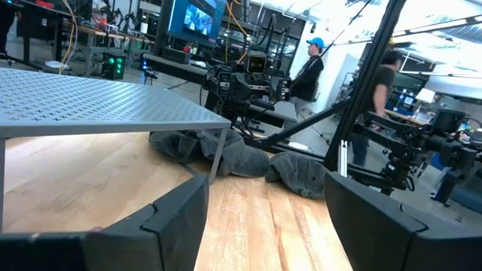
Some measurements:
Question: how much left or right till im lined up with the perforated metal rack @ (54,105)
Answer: 23.2 cm left, roughly.

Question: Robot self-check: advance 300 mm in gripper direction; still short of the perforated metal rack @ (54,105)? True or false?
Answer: false

